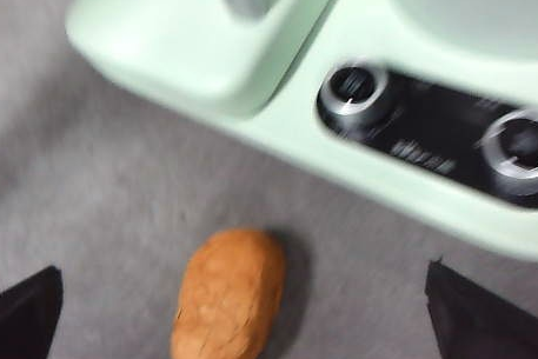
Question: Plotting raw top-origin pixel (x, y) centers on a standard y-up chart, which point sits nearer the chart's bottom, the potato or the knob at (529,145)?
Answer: the knob

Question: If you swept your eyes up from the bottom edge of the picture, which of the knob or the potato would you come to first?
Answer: the potato

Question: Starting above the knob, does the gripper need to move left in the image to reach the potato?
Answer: yes

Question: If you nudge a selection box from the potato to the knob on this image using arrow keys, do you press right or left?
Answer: right

